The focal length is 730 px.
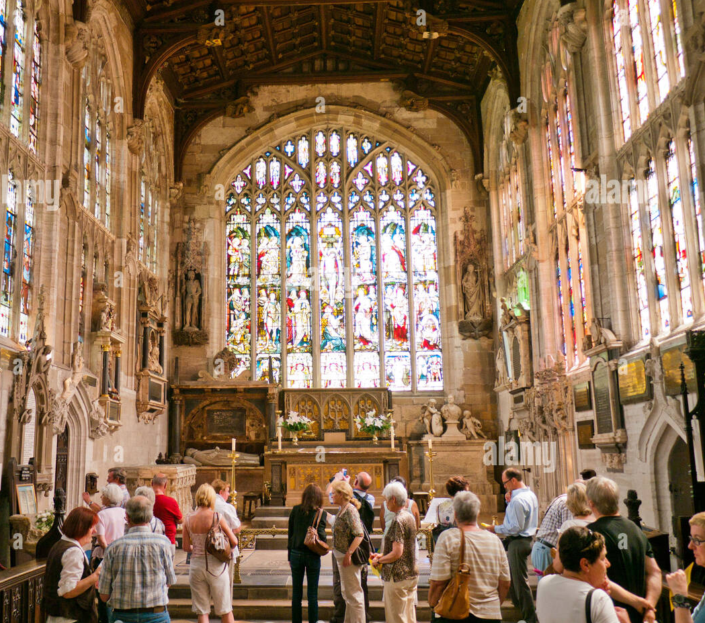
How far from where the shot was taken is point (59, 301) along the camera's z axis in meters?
11.9

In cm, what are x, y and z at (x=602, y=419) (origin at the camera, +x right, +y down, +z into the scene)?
(389, 168, 1154)

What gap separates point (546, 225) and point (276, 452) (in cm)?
762

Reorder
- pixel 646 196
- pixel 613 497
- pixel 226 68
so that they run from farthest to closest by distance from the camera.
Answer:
1. pixel 226 68
2. pixel 646 196
3. pixel 613 497

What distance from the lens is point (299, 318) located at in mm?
20517

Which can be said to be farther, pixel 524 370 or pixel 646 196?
pixel 524 370

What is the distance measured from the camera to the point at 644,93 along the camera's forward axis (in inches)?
430

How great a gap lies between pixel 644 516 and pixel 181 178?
14758 mm

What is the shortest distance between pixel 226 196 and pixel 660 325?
543 inches

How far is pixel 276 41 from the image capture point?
19.8 metres

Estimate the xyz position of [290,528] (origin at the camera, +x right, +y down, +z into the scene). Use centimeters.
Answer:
(-56, 198, 661)

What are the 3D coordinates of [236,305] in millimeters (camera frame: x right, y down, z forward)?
(-3286, -181, 20565)

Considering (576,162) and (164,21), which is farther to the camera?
(164,21)

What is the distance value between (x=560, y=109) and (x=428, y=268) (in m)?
7.23

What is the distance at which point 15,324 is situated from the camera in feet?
34.7

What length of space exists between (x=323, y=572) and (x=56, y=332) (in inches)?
226

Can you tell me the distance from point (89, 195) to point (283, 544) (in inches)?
295

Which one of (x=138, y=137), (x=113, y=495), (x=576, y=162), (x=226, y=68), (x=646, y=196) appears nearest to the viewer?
(x=113, y=495)

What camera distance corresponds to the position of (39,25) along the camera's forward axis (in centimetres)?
1216

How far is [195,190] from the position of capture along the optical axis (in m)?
20.6

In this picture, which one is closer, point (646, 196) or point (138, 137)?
point (646, 196)

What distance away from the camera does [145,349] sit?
53.4ft

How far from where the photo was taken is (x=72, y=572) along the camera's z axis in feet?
14.2
